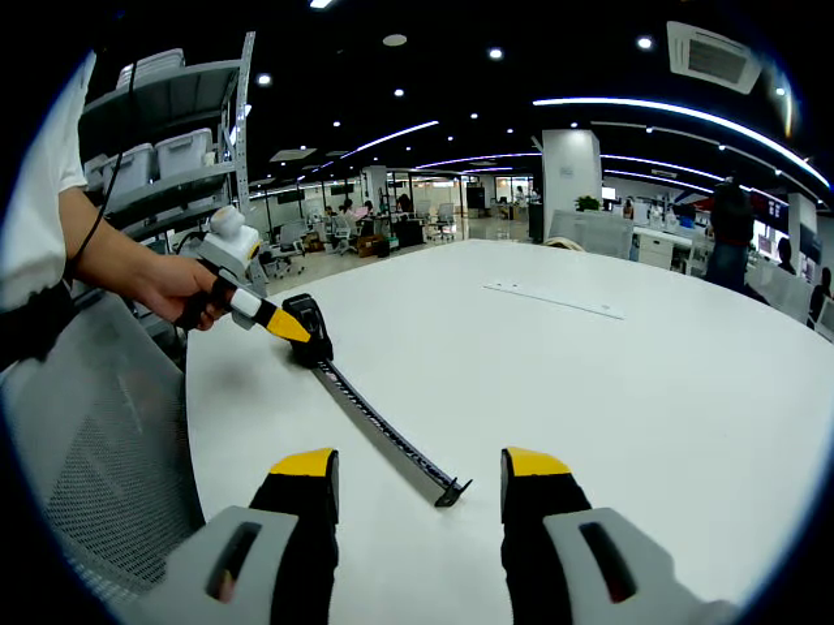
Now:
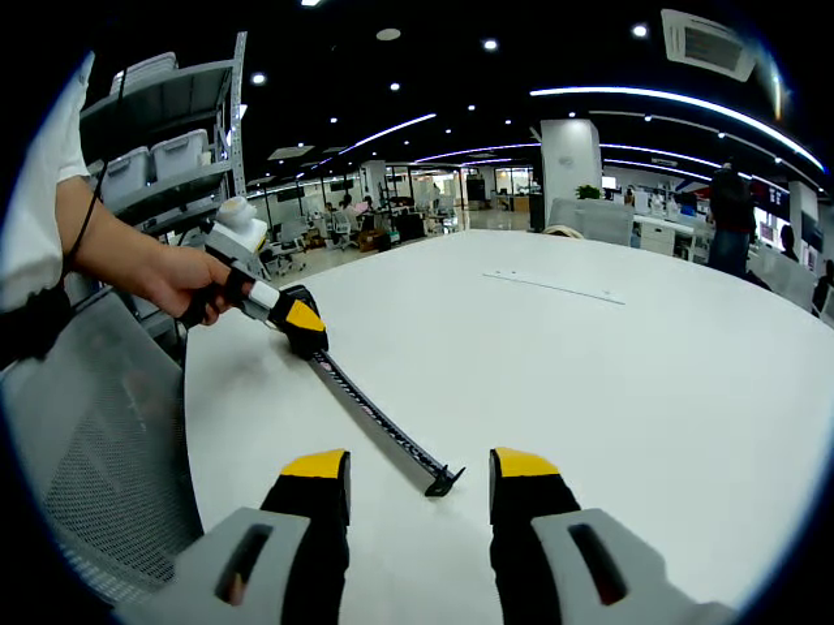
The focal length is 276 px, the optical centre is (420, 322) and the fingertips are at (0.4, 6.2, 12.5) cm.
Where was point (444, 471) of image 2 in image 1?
[452, 483]
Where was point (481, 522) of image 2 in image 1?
[488, 533]
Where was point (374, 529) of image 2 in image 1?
[383, 538]
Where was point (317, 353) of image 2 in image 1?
[322, 362]
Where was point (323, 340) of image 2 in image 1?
[328, 349]
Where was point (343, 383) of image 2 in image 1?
[349, 394]
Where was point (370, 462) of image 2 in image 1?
[378, 473]
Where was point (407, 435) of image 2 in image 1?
[415, 448]
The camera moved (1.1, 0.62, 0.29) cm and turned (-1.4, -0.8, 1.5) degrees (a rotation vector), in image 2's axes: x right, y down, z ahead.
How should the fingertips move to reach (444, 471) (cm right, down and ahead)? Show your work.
Match in image 1: (452, 483)
Lens distortion: too large to triangulate
Depth: about 14.9 cm
Right of the camera: about 1.4 cm
Down from the camera: about 9.0 cm
From the fingertips = (right, down, depth) - fingertips = (1.4, 9.0, 14.9) - (0.4, 6.2, 12.5) = (1.0, 2.8, 2.4) cm
Between the fingers? no
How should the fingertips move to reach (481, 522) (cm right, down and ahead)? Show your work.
Match in image 1: (488, 533)
Lens distortion: too large to triangulate
Depth: about 13.2 cm
Right of the camera: about 3.7 cm
Down from the camera: about 12.2 cm
From the fingertips = (right, down, depth) - fingertips = (3.7, 12.2, 13.2) - (0.4, 6.2, 12.5) = (3.3, 6.0, 0.7) cm
Between the fingers? no
